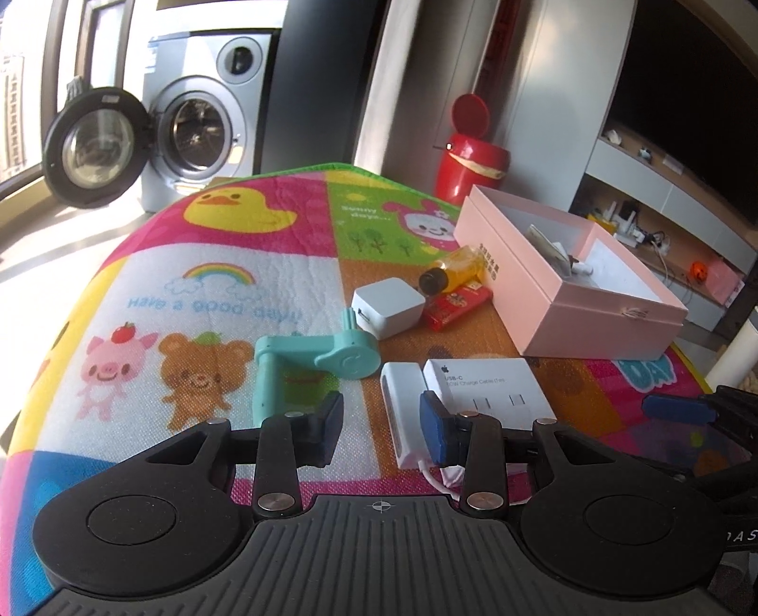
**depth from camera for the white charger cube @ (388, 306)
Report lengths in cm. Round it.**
23 cm

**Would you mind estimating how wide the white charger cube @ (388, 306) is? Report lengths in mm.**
51 mm

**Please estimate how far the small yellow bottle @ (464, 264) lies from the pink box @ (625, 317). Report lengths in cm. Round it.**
15 cm

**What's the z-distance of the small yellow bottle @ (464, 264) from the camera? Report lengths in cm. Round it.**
30 cm

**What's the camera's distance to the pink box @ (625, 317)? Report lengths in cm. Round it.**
24 cm

